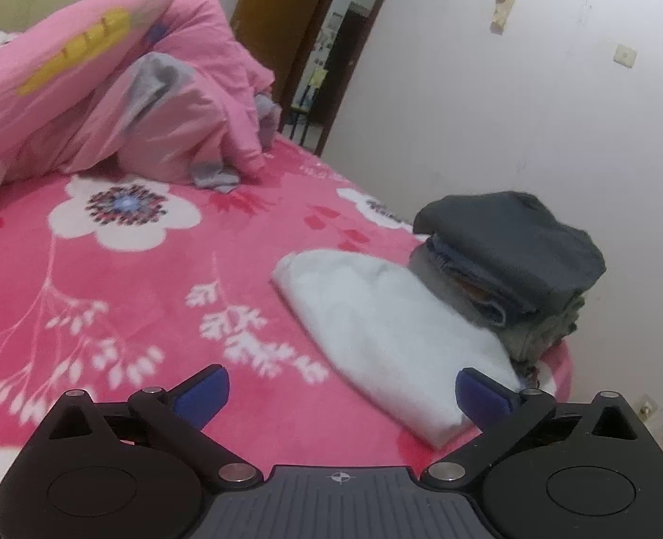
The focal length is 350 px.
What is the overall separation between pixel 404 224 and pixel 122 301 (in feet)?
1.981

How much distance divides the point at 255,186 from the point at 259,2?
76.82 inches

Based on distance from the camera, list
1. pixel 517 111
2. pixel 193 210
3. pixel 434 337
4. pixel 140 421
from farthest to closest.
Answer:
pixel 517 111, pixel 193 210, pixel 434 337, pixel 140 421

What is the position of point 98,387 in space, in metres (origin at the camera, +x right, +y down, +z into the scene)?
(-0.180, 0.087, 0.220)

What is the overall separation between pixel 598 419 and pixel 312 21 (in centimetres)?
295.5

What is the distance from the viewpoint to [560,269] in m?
0.382

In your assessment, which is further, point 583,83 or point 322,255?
point 583,83

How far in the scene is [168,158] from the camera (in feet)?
1.735

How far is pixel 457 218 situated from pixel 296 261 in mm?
219

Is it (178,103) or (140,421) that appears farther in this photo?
(178,103)

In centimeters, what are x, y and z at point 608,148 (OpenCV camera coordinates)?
(98.4, -45.4, 94.1)

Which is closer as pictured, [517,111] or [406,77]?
[517,111]

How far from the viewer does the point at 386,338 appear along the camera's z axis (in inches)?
13.42

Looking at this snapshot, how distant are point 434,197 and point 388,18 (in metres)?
1.134

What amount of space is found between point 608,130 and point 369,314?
4.048ft

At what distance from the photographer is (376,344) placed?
13.07 inches

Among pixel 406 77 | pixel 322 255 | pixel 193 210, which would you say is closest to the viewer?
pixel 322 255

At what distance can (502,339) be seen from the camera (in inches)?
15.45

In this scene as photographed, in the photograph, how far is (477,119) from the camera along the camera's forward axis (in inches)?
53.18

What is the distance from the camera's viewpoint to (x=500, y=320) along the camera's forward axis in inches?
15.23

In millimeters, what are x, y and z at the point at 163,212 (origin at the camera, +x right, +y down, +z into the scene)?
(-247, -86, 480)

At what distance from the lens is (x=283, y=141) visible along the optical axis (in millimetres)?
1081

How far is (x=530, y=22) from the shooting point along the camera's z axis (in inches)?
41.68
